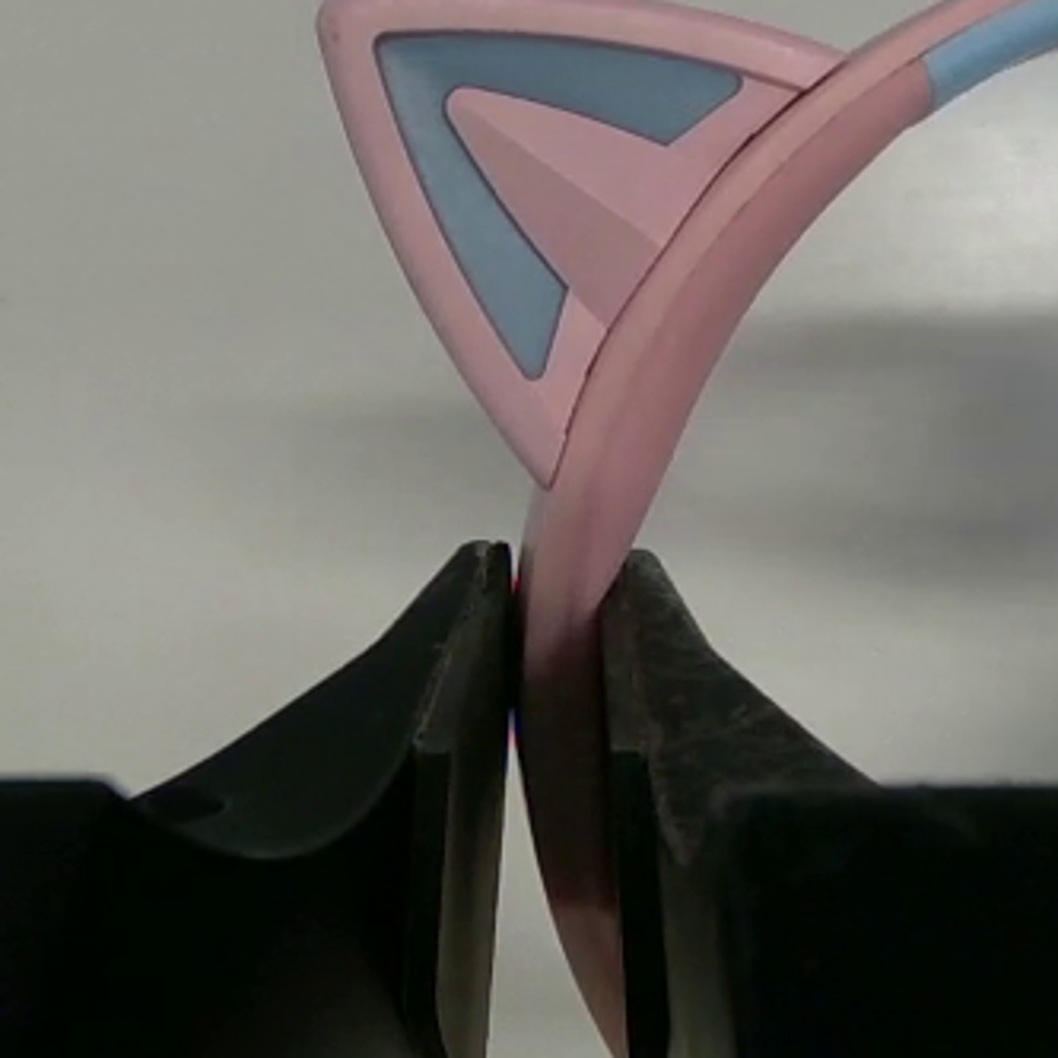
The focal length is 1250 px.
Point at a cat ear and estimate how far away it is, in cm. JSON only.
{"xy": [538, 131], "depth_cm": 12.6}
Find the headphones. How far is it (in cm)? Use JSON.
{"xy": [592, 169], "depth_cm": 12.7}
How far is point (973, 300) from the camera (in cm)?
30.1
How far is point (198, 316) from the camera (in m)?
0.327
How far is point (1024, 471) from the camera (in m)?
0.299
